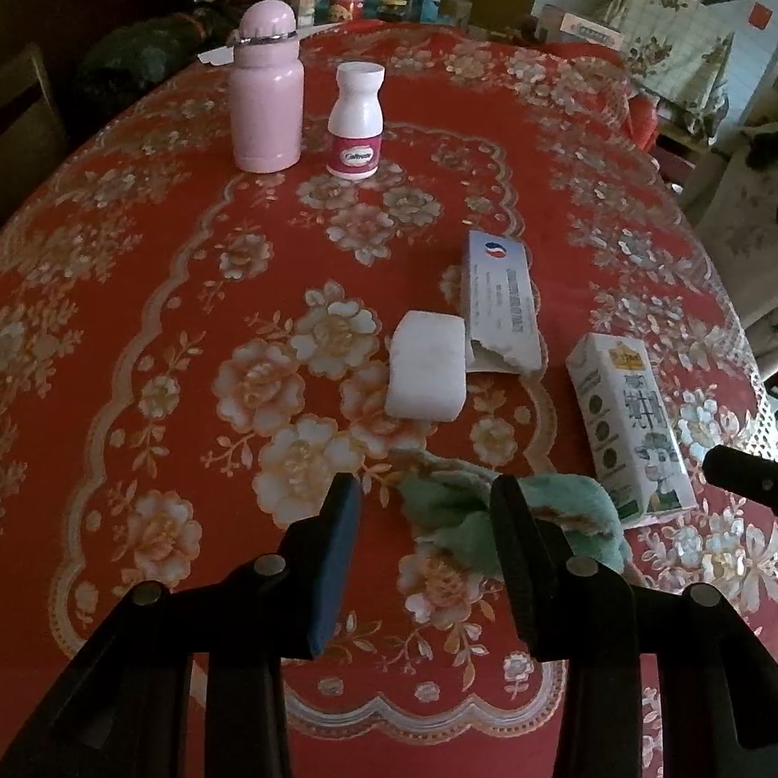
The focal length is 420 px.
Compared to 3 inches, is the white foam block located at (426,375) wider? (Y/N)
N
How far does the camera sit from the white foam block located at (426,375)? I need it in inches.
around 8.7 inches
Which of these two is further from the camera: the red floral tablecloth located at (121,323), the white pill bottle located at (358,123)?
the white pill bottle
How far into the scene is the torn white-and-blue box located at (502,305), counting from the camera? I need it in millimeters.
around 271 millimeters
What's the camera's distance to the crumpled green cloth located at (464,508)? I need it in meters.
around 0.181 meters
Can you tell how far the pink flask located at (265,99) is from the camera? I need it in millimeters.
around 281 millimeters
